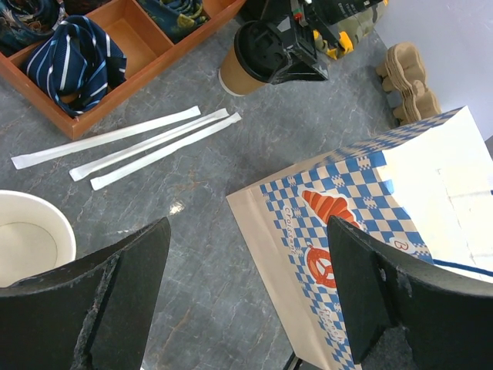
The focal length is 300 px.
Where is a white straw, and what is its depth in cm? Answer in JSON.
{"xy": [25, 161], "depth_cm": 33.9}
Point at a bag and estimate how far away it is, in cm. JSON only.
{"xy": [413, 185], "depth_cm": 23.9}
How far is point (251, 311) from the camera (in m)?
0.45
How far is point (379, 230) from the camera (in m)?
0.26
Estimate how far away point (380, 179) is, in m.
0.23
